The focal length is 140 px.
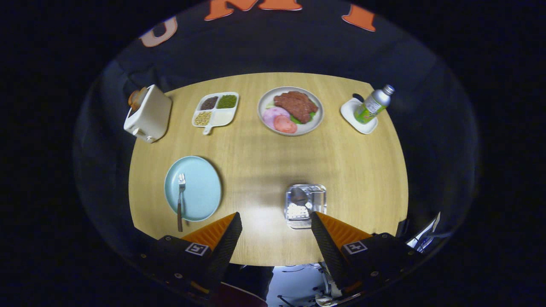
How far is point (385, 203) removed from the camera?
328 millimetres

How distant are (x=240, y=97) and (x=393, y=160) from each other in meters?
0.628

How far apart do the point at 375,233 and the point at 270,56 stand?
90.5 centimetres

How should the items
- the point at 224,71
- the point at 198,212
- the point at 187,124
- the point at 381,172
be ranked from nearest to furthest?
1. the point at 198,212
2. the point at 381,172
3. the point at 187,124
4. the point at 224,71

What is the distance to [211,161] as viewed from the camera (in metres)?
0.379

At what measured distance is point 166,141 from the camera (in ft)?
1.333

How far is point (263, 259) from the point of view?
11.16 inches

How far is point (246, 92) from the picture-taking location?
472 mm

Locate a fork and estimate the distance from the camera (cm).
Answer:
(179, 217), 28.5 cm

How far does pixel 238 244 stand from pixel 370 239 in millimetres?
349

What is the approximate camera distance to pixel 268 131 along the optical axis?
1.342 ft

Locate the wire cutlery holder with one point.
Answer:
(306, 206)

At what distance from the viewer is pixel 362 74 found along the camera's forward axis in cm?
51.2

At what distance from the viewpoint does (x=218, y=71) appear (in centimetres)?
55.8

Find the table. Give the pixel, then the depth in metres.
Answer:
[264, 153], 0.385 metres

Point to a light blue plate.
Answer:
[201,187]

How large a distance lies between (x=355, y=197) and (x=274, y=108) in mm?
388

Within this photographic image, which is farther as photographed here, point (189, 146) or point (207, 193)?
point (189, 146)

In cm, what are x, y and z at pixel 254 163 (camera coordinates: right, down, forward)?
(-6.1, 1.5, 37.6)

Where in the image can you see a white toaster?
(148,114)

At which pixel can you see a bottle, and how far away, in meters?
(374, 104), 0.311 meters

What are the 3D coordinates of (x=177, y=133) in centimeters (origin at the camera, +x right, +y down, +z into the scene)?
(-36.8, -11.0, 41.7)

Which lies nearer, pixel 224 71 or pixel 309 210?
pixel 309 210
